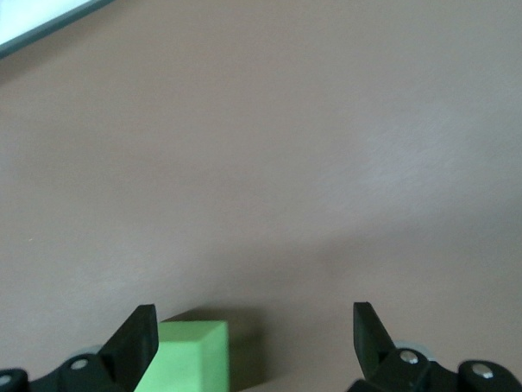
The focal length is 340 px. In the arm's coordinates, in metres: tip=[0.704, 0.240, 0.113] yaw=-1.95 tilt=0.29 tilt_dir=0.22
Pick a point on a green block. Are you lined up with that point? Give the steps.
Green block: pixel (191, 361)
Where the gripper would land: (286, 274)
Error right in the image ~ -0.057 m
Error up in the image ~ -0.049 m
Image right, in the arm's axes = (cos(yaw), sin(yaw)) = (cos(-1.95), sin(-1.95)) = (-0.370, -0.929)
Image up, in the arm's axes = (-sin(yaw), cos(yaw)) = (0.929, -0.370)
Move = error right * image right + error up * image up = -0.057 * (-0.370, -0.929) + (-0.049) * (0.929, -0.370) = (-0.024, 0.071) m
New position = tip + move = (0.704, 0.240) + (-0.024, 0.071) = (0.680, 0.311) m
Distance to move = sqrt((-0.024)**2 + 0.071**2) = 0.075 m
Lined up (within 0.02 m)? 0.075 >= 0.02, so no
